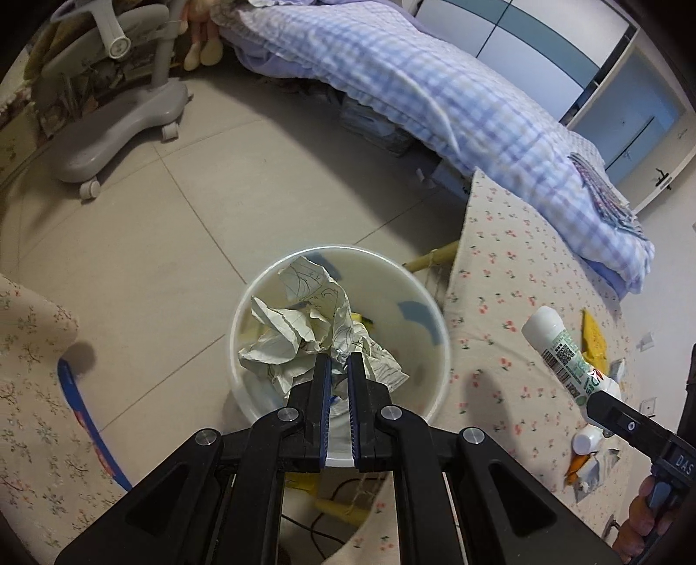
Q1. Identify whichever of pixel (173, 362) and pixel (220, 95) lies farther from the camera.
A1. pixel (220, 95)

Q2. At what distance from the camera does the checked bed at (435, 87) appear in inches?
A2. 16.6

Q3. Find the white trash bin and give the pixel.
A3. (430, 304)

